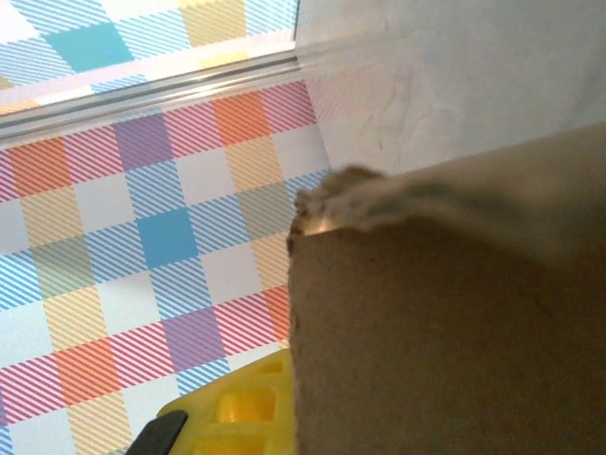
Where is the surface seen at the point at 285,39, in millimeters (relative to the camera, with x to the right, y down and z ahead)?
(-22, -317, 619)

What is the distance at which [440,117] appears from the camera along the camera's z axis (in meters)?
0.262

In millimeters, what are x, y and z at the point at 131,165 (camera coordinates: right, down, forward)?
(-289, -109, 640)

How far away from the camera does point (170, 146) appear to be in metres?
0.649

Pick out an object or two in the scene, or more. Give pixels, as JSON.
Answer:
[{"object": "cardboard", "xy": [445, 332]}]

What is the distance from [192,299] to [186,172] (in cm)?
21.8

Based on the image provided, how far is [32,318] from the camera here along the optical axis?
59.9cm

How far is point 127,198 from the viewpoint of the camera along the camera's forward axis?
0.633 meters

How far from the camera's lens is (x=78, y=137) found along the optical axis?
2.090 ft

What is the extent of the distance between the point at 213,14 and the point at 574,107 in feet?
1.625

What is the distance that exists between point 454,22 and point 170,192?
52.7cm

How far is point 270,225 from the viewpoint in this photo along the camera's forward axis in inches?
25.49

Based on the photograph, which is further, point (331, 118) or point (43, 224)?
point (43, 224)

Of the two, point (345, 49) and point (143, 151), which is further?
point (143, 151)

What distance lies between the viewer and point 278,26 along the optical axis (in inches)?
22.78

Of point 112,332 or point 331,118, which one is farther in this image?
point 112,332

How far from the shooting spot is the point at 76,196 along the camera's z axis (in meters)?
0.626

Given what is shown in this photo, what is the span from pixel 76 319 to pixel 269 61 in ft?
1.790
